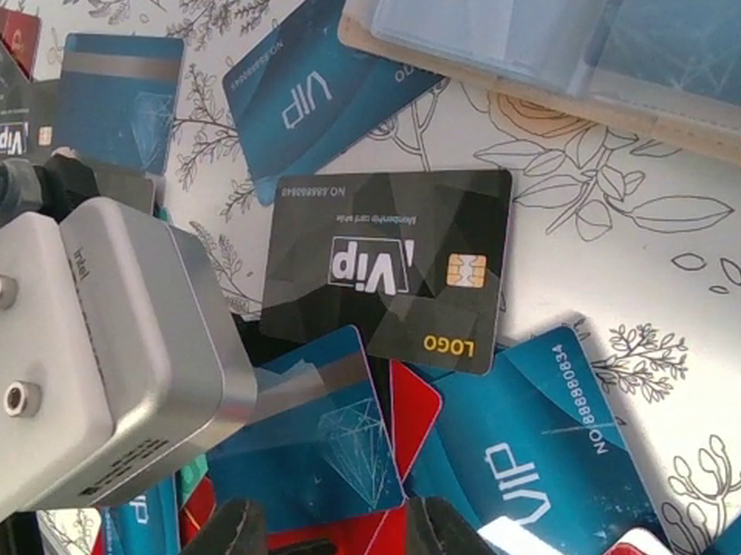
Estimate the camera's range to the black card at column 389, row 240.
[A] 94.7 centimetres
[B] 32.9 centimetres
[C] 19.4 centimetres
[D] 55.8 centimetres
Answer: [C]
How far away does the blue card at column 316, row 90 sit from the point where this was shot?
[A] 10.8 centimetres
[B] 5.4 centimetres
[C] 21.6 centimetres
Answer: [C]
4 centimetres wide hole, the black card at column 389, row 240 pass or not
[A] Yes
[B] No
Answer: [B]
